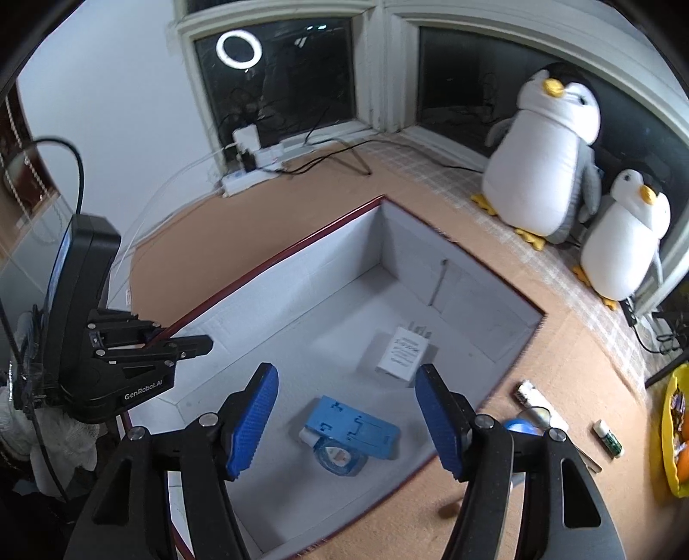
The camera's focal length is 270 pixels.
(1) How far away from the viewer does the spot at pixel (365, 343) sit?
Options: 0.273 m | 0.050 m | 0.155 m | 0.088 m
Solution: 0.273 m
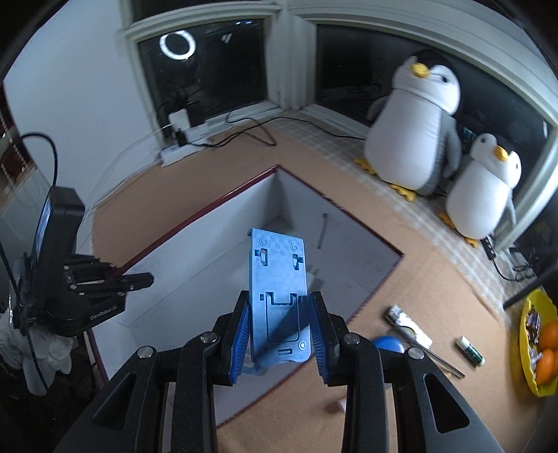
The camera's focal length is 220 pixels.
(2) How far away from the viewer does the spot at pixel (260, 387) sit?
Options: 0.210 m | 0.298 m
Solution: 0.210 m
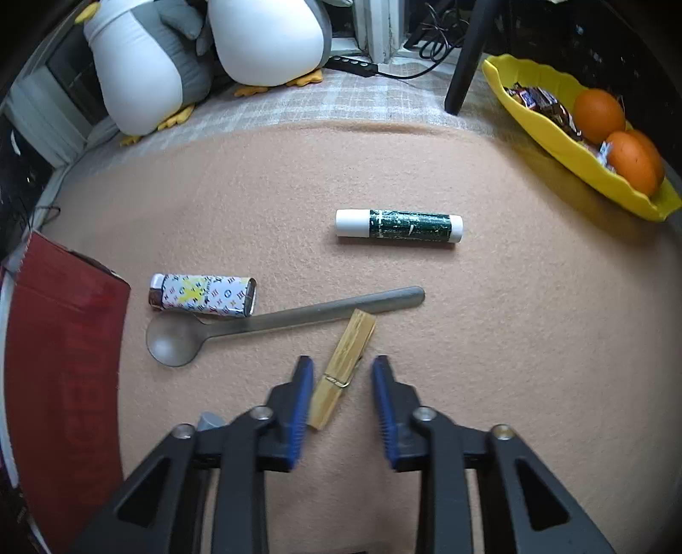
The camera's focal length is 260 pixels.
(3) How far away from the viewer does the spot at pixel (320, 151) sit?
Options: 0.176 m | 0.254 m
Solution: 0.176 m
